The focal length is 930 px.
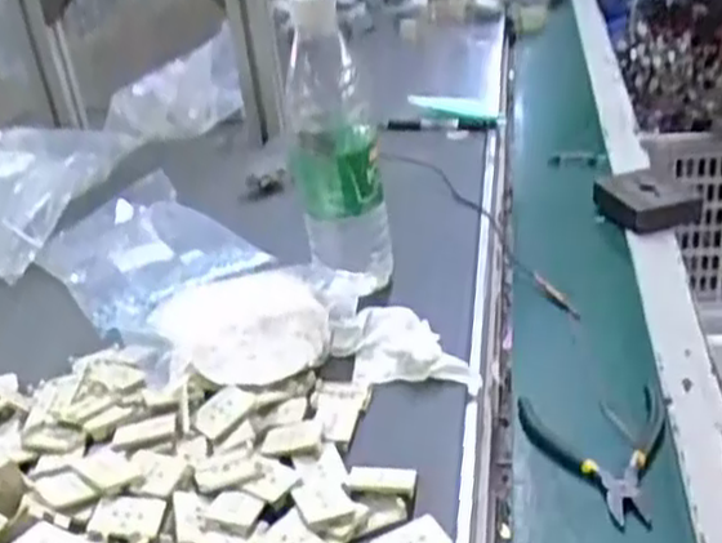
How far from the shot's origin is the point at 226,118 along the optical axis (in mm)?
1057

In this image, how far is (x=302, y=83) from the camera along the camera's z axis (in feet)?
2.14

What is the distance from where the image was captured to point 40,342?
729 millimetres

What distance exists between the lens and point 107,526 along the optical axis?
486mm

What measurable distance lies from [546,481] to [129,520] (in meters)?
0.25

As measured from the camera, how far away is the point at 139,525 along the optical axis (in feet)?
1.60

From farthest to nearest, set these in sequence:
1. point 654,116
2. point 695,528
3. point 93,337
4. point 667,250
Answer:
1. point 654,116
2. point 667,250
3. point 93,337
4. point 695,528

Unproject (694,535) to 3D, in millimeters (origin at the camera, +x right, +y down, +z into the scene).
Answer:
(183, 146, 512)

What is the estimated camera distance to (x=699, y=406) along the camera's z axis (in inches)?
24.06

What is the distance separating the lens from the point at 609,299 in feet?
2.98

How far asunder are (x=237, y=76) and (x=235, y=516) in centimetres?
61.8

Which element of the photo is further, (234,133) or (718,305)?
(718,305)

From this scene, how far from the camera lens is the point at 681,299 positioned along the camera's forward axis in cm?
80.9

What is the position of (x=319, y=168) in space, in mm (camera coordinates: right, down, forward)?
(-29, -71, 640)

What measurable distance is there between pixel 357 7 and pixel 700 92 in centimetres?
56.1

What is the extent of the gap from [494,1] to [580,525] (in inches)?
38.96

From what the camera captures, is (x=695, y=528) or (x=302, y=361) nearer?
(x=695, y=528)

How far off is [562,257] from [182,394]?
1.439ft

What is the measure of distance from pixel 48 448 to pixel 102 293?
0.21 metres

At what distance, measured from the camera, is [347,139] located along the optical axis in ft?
2.16

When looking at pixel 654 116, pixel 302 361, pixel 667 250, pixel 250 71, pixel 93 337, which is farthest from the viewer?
pixel 654 116

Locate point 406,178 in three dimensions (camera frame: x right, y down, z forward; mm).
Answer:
(40, -81, 817)
